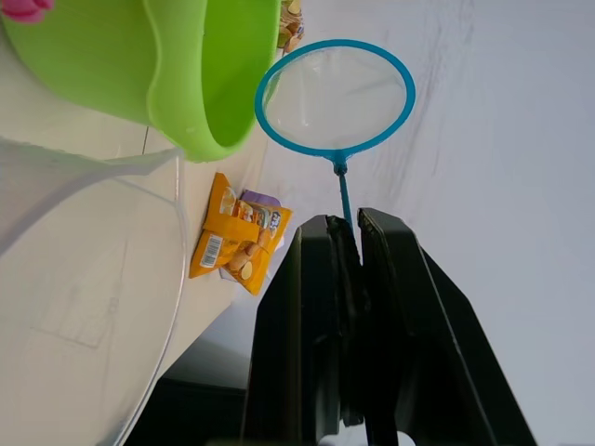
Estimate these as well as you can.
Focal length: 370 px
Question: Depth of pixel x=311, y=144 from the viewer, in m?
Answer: 0.173m.

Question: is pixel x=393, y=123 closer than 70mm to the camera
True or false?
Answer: False.

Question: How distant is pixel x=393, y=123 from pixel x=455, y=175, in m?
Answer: 0.570m.

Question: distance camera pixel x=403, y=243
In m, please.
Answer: 0.071m.

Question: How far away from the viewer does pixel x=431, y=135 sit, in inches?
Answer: 26.9in.

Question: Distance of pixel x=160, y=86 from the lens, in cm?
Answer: 14.3cm.

